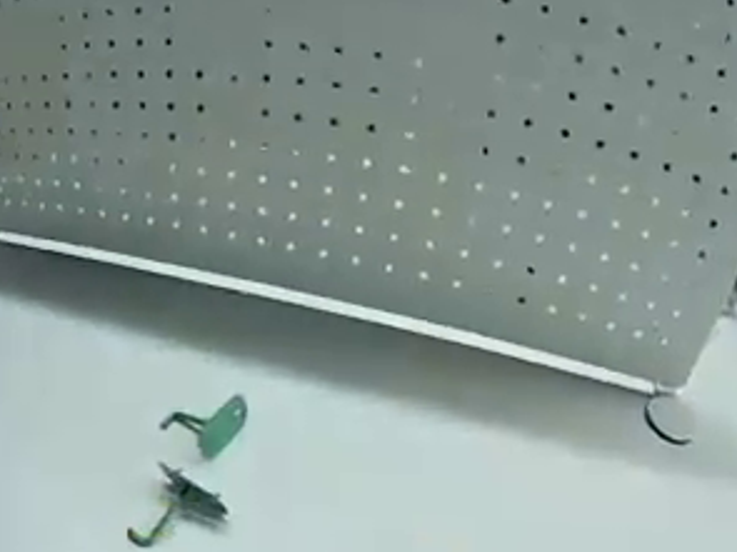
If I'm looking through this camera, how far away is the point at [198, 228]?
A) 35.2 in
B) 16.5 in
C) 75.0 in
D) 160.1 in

B

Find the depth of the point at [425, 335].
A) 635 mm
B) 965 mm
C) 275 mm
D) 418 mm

D

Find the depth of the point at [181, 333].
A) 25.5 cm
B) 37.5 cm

B

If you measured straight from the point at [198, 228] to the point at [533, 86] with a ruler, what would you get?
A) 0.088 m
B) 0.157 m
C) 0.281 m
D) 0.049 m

C

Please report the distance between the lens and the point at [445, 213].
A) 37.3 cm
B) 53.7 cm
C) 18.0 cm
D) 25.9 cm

A

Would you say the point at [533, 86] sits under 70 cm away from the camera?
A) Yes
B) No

A

